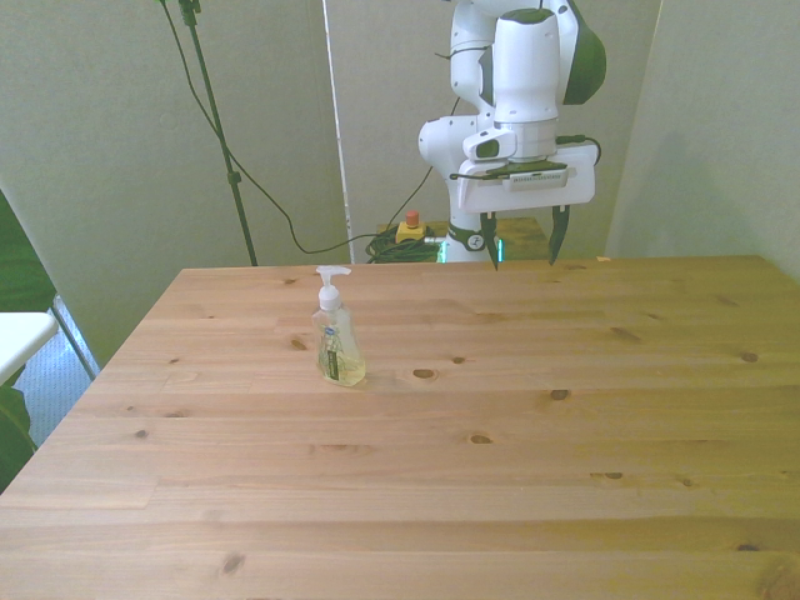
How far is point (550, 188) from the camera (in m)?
0.70
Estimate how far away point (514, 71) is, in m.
0.62
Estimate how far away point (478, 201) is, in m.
0.71
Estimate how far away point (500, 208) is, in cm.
71.6
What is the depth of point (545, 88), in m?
0.62
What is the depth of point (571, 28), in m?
0.71
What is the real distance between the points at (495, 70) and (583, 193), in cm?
21.0
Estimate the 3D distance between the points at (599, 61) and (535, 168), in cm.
17.4
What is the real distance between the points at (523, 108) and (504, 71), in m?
0.05
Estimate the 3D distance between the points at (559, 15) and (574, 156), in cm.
23.4
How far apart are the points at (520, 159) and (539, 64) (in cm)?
11.9
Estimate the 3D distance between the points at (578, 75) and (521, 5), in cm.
20.4
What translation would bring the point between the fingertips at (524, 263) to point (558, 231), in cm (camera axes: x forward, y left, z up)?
-3.5, -4.2, 4.4
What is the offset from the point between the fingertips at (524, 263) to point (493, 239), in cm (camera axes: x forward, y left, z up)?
-2.9, 5.5, 3.4
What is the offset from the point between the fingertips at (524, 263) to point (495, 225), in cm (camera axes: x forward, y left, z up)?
-3.9, 5.3, 5.3
